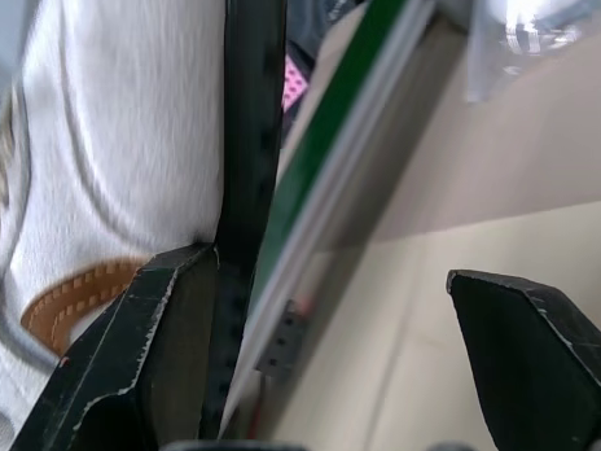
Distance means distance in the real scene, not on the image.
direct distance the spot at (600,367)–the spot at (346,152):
13.5 inches
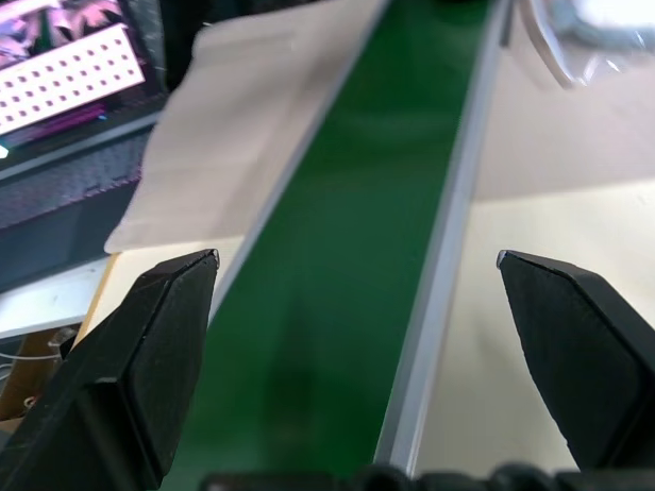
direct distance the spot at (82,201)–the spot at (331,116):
15.6 inches
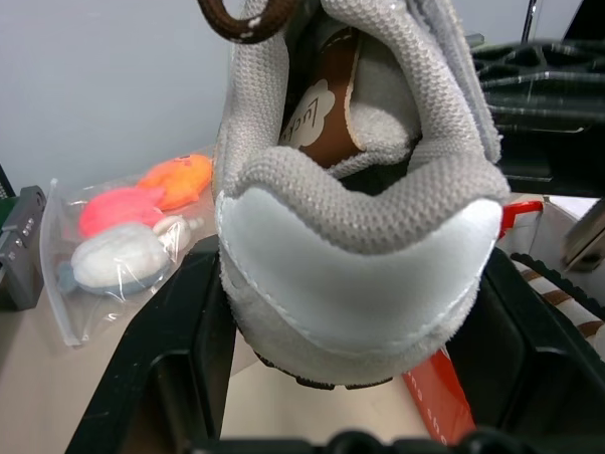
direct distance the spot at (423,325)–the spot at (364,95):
1.6 inches
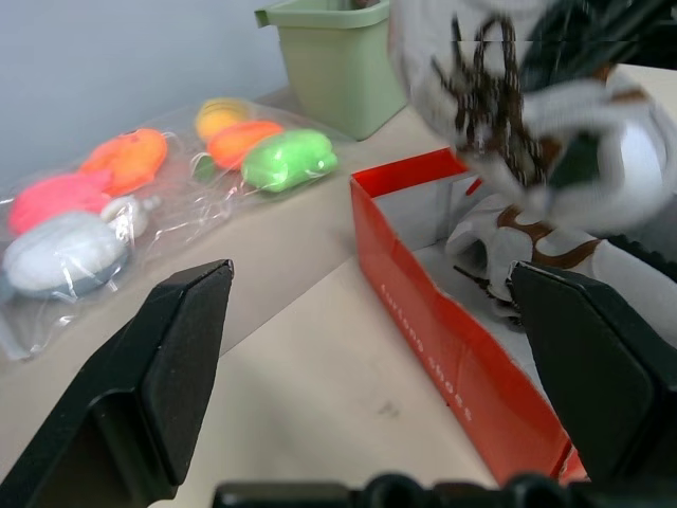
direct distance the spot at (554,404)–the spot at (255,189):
14.1 inches
